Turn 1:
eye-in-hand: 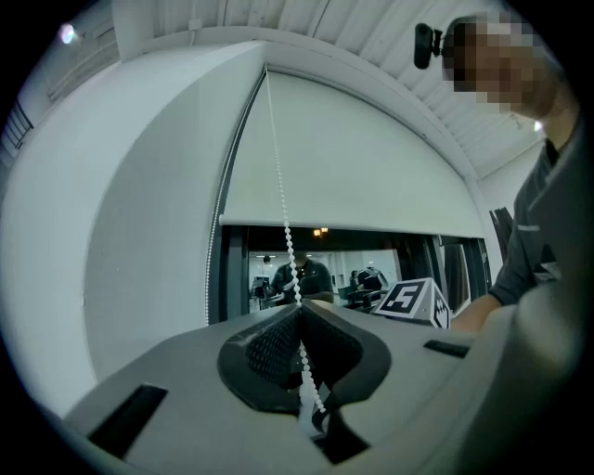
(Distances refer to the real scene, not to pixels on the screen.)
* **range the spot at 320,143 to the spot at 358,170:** 6.2 inches.
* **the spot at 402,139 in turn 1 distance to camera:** 29.2 inches.
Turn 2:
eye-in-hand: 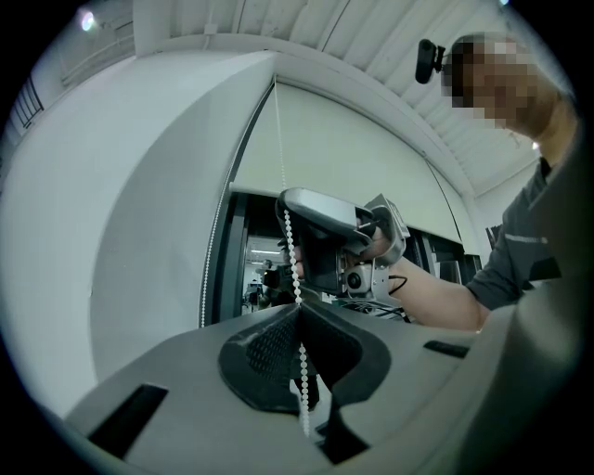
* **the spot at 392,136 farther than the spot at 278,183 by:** 22.1 inches.
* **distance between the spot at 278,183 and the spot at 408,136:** 59.3 inches.
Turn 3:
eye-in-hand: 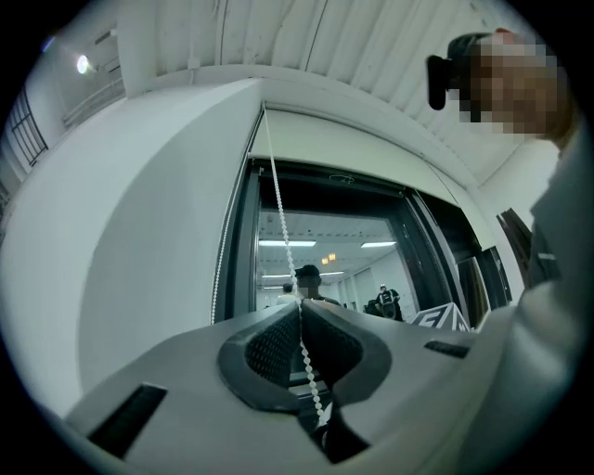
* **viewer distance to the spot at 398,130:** 35.7 inches.
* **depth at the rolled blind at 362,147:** 27.8 inches.
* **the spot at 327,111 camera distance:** 31.5 inches.
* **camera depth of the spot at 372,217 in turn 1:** 14.6 inches.
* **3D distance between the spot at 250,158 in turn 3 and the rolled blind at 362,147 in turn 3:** 25.8 inches.
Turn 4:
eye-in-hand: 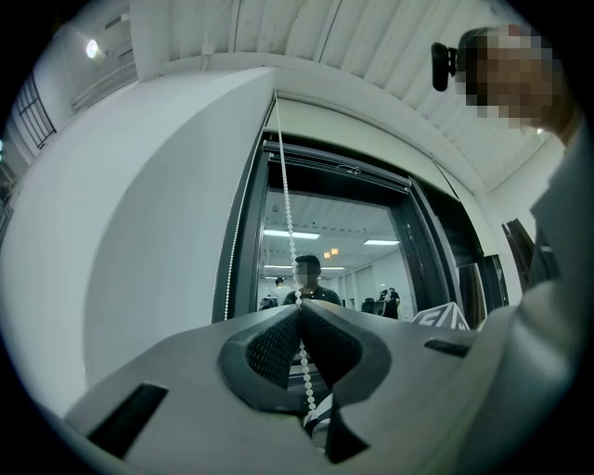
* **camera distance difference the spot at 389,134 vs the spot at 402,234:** 9.5 inches.
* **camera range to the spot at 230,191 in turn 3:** 13.7 inches.
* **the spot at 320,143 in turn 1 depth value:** 16.2 inches.
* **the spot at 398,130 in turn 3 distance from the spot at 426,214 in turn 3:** 36.9 inches.
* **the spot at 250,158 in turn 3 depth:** 18.4 inches.
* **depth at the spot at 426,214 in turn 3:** 22.2 inches.
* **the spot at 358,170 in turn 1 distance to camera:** 16.5 inches.
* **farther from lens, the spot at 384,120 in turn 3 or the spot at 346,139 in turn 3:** The spot at 384,120 in turn 3.
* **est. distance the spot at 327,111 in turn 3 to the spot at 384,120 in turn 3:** 20.6 inches.
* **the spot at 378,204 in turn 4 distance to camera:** 27.7 inches.
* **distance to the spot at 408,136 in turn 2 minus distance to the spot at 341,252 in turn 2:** 30.8 inches.
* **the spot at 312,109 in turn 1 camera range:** 19.3 inches.
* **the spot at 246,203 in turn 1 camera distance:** 11.0 inches.
